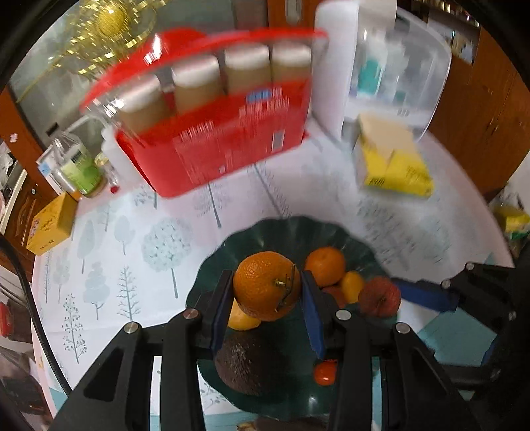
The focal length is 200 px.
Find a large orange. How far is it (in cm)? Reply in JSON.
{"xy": [261, 282], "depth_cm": 9.8}
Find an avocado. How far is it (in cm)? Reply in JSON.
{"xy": [245, 364], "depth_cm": 14.4}
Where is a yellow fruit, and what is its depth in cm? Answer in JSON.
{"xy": [351, 284], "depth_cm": 20.1}
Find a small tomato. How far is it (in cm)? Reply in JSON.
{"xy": [325, 373], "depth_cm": 16.1}
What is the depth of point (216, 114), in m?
0.213
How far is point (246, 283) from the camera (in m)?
0.098
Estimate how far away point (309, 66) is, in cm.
21.3
